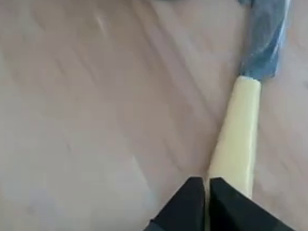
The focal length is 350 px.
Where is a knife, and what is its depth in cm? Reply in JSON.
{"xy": [246, 126], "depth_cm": 12.6}
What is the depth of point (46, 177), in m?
0.11
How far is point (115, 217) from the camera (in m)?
0.11
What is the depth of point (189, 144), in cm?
12.2
